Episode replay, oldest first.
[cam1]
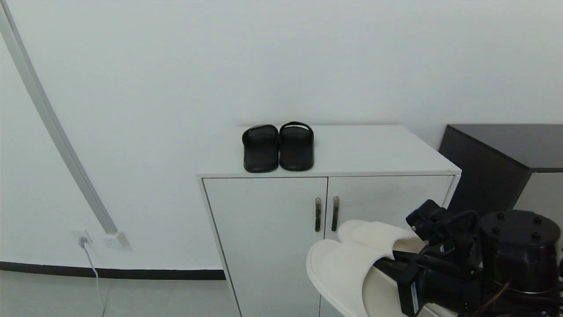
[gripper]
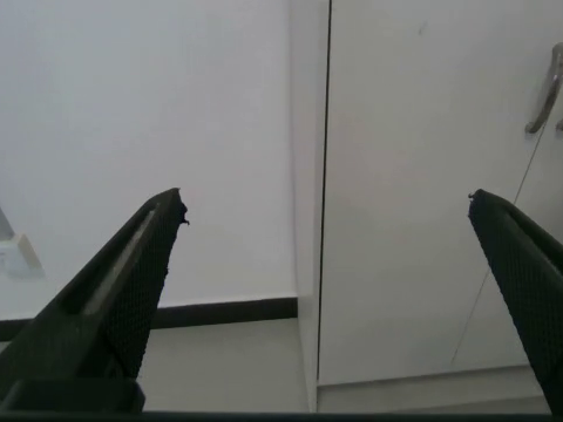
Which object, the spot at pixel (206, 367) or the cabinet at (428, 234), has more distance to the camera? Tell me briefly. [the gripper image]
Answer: I'd go with the spot at pixel (206, 367).
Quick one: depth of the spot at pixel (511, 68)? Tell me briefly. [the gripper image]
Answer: Roughly 0.318 m from the viewpoint.
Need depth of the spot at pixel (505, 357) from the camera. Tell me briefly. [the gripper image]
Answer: Maybe 0.608 m.
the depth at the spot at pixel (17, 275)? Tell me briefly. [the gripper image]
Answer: Estimated at 0.700 m.
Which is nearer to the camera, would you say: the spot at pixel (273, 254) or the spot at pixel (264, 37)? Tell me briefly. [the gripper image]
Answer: The closer one is the spot at pixel (264, 37).
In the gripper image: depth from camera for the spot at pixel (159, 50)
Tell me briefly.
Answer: Approximately 0.520 m.
